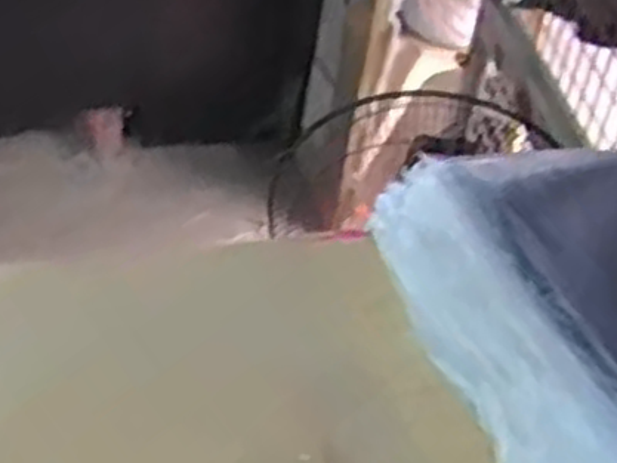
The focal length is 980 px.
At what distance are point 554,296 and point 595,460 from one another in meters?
0.149

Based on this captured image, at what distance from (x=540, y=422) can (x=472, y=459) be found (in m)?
0.121

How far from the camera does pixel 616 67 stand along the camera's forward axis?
5.609ft

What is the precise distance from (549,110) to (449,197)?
128.4 cm

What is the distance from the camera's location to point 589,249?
2.953ft

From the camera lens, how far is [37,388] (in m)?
0.775

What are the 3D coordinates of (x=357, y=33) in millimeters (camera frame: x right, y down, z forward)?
(132, -549, 2754)

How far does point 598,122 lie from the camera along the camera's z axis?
5.915 feet

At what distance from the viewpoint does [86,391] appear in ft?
2.516

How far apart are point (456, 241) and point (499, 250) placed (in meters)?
0.066

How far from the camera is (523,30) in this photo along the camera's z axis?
2.175 meters

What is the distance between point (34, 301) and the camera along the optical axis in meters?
0.787

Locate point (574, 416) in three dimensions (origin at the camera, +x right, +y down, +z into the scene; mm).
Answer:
(198, 139, 745)

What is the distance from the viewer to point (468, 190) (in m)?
0.921

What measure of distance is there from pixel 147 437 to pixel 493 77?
1.876 metres

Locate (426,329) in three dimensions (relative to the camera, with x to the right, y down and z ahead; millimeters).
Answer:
(119, 100, 1004)

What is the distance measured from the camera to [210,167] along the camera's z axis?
112.90 inches

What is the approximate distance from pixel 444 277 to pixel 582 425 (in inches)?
9.76
